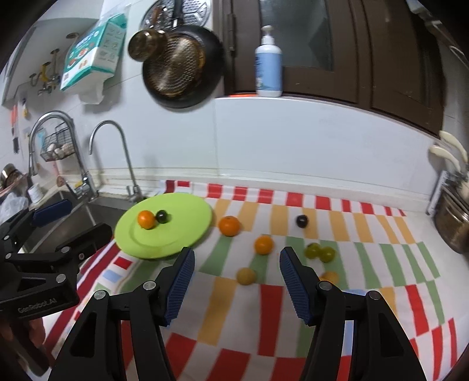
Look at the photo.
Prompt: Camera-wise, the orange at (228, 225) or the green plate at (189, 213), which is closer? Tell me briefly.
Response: The orange is nearer.

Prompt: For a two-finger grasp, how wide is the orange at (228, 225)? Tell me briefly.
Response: I'd put it at 42 millimetres.

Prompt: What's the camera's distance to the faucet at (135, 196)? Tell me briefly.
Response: Estimated at 446 millimetres.

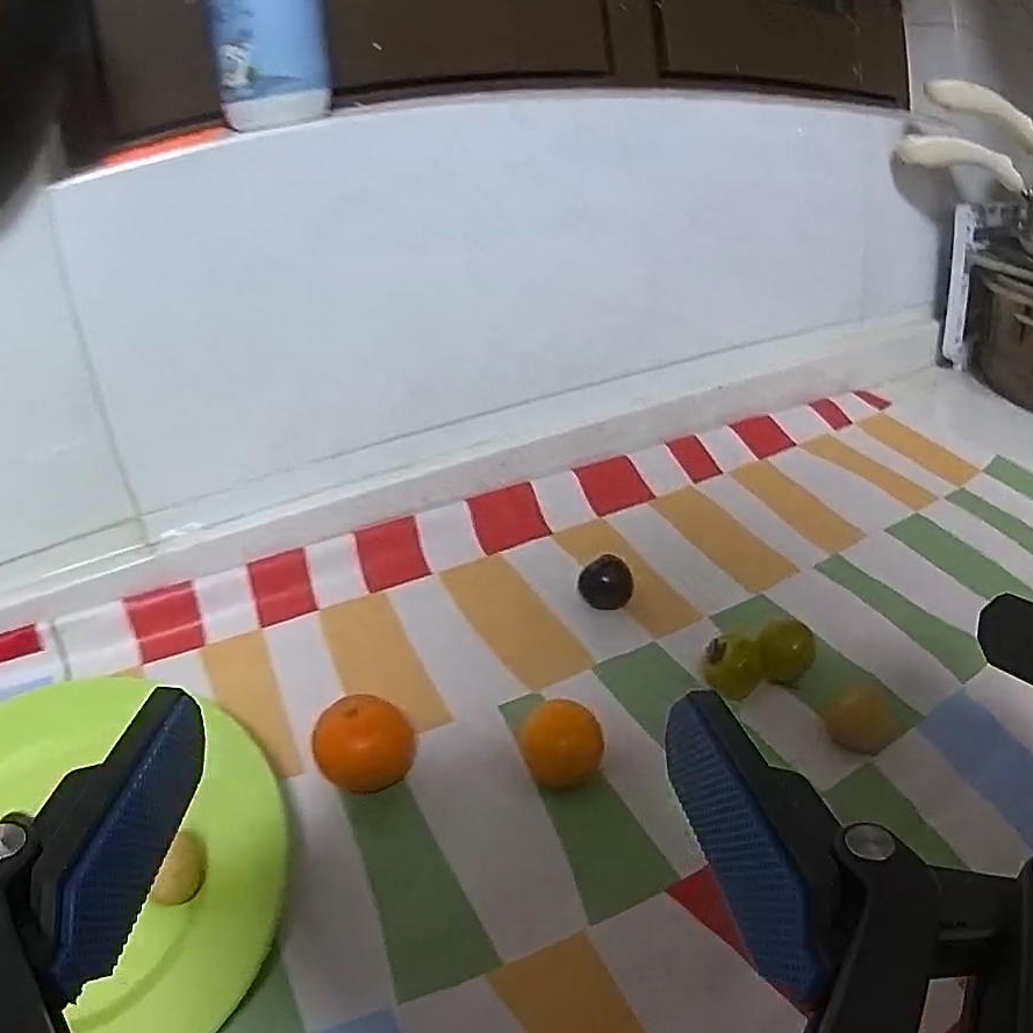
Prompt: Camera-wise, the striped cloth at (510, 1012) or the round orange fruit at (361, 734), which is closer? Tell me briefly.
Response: The striped cloth is nearer.

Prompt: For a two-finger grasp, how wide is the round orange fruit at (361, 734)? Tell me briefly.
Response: I'd put it at 40 millimetres.

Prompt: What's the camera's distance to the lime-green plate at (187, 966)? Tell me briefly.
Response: Estimated at 197 millimetres.

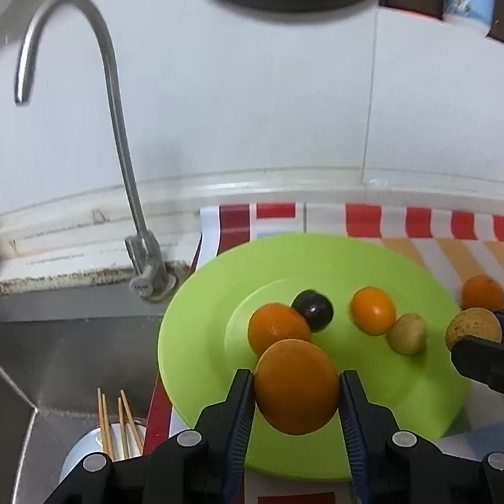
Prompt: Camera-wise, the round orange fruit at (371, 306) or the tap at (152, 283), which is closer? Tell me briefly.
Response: The round orange fruit is nearer.

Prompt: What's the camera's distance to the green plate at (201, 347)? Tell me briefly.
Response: Estimated at 209 millimetres.

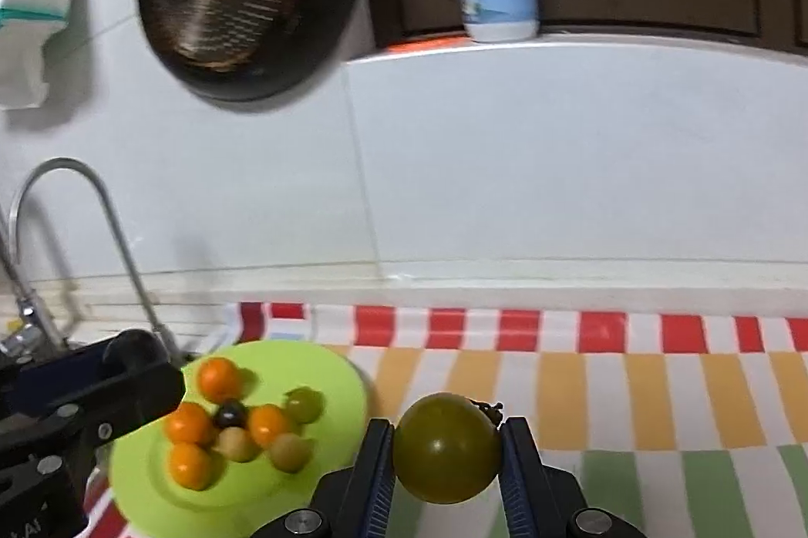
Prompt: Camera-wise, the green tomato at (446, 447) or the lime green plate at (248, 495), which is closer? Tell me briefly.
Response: The green tomato is nearer.

